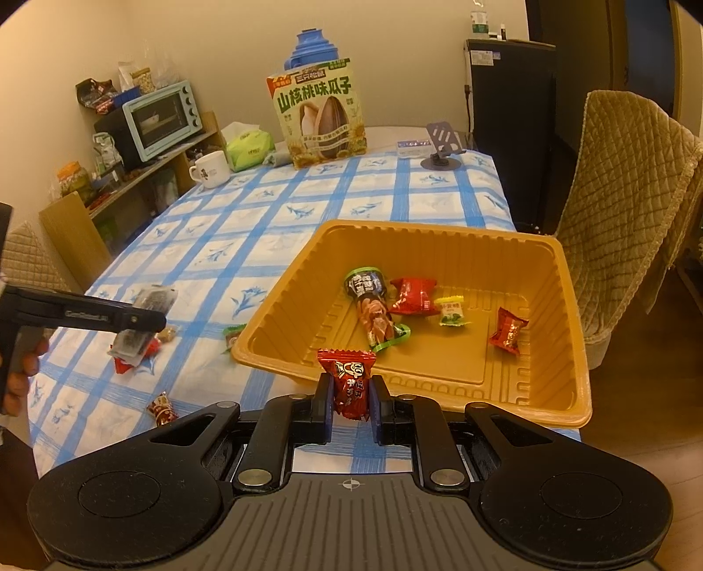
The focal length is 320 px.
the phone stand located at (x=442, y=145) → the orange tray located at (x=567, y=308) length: 19.3 inches
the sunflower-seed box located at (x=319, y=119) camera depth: 26.7 inches
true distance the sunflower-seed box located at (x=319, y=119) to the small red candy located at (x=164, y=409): 26.6 inches
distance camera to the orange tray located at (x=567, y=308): 9.2 inches
